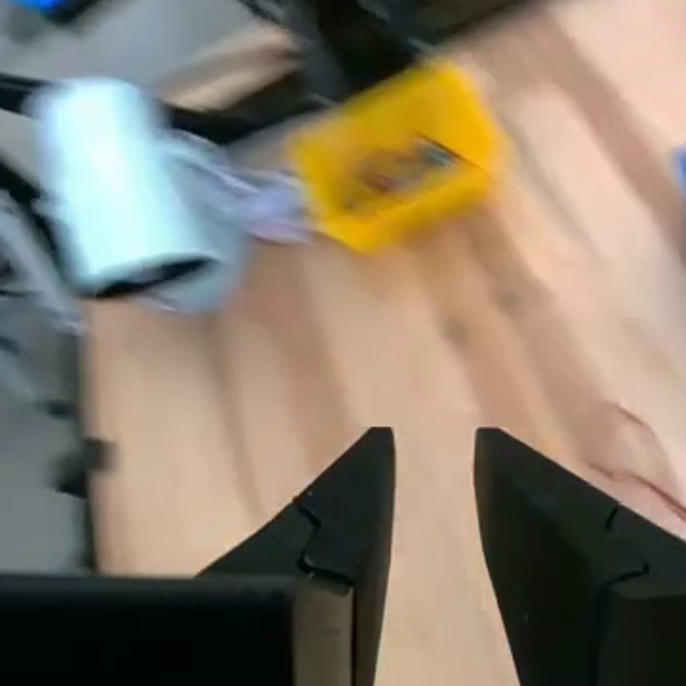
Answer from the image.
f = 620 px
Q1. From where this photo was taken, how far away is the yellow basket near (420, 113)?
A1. 0.533 metres or so.

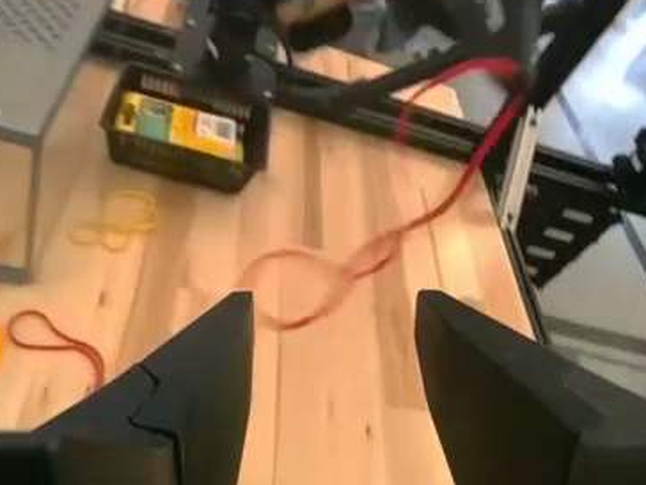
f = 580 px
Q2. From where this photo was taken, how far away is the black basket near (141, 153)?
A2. 0.538 metres or so.

